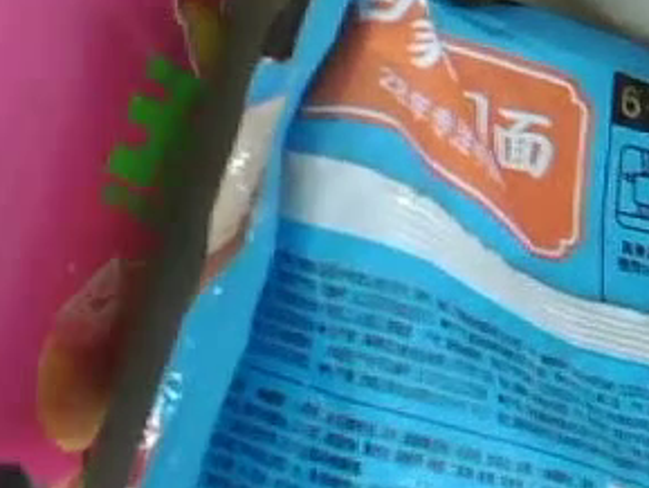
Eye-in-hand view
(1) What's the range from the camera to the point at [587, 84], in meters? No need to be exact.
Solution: 0.21 meters, roughly.
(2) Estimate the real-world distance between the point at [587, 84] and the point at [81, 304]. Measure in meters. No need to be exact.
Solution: Roughly 0.10 meters.
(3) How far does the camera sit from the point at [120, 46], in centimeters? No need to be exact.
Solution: 20 centimeters.
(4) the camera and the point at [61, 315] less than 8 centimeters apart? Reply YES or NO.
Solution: NO
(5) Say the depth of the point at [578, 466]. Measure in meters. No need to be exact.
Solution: The depth is 0.18 meters.
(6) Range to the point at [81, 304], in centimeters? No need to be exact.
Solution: Depth: 20 centimeters.
